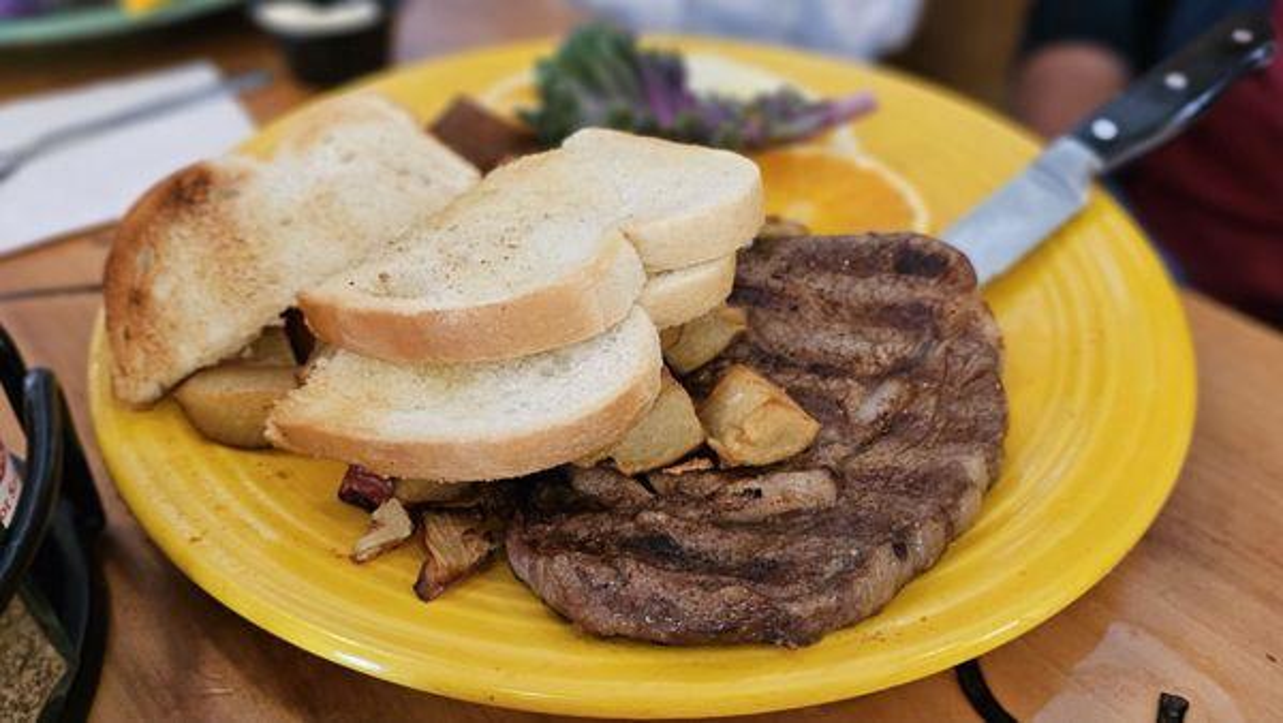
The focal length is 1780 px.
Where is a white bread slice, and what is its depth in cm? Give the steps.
Position in the image: (544, 251)
Edge pixels: (317, 332), (758, 174)
Span in the image = sqrt((758 - 317)**2 + (332 - 174)**2) = 468 px
True span ~ 11.9 cm
Distance = focal length * true span / span in the image = 1780 * 11.9 / 468 = 45.3 cm
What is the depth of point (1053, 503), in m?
0.448
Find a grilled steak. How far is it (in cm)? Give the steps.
Position in the image: (811, 503)
Edge pixels: (593, 632), (982, 302)
Span in the image = sqrt((982 - 593)**2 + (632 - 302)**2) = 510 px
True span ~ 12.4 cm
Distance = focal length * true span / span in the image = 1780 * 12.4 / 510 = 43.3 cm
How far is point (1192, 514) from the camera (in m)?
0.477
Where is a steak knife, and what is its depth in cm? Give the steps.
Position in the image: (1108, 142)
Edge pixels: (967, 253), (1266, 18)
Span in the image = sqrt((1266 - 967)**2 + (253 - 18)**2) = 380 px
True span ~ 11.9 cm
Distance = focal length * true span / span in the image = 1780 * 11.9 / 380 = 55.7 cm
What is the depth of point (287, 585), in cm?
42.8
